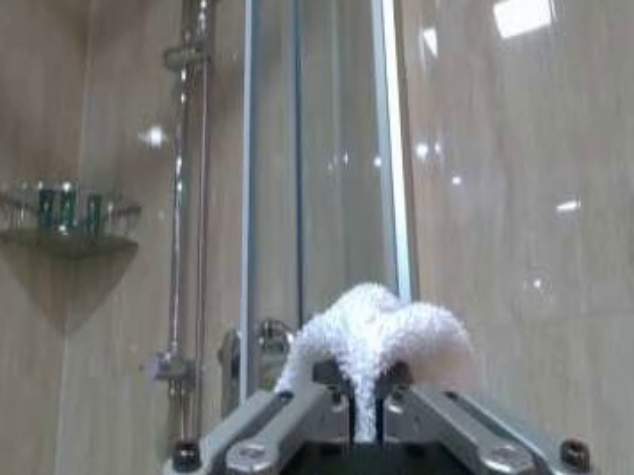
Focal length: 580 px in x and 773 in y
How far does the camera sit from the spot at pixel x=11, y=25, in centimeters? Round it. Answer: 133 centimeters.
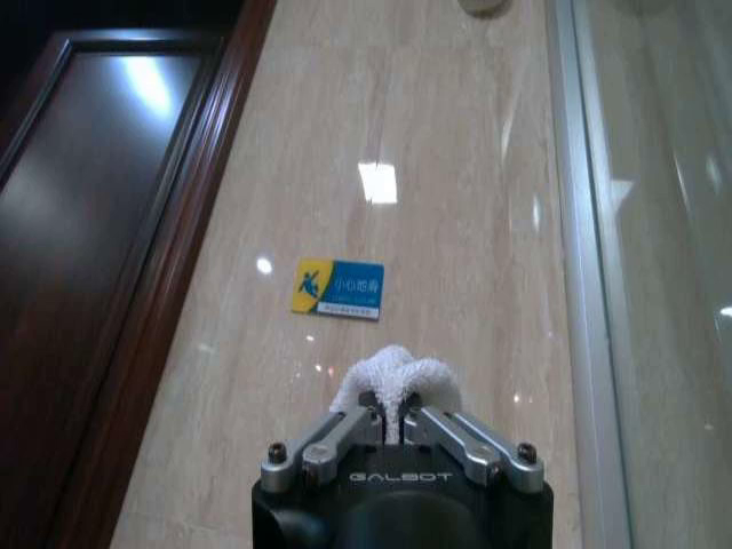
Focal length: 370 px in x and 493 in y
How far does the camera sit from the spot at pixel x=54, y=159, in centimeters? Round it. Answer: 82 centimeters.
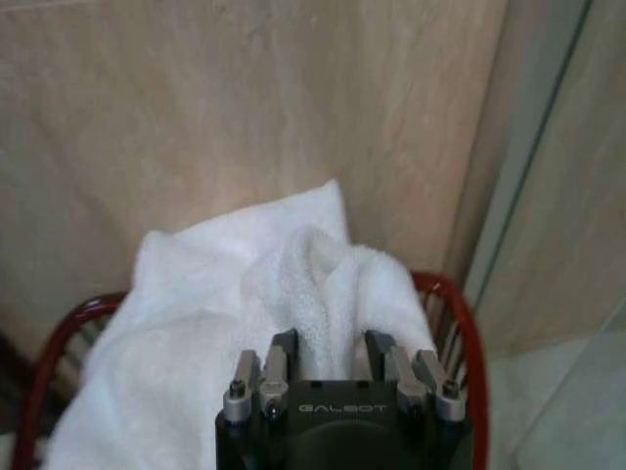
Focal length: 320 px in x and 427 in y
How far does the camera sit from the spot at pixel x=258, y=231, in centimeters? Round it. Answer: 27 centimeters.
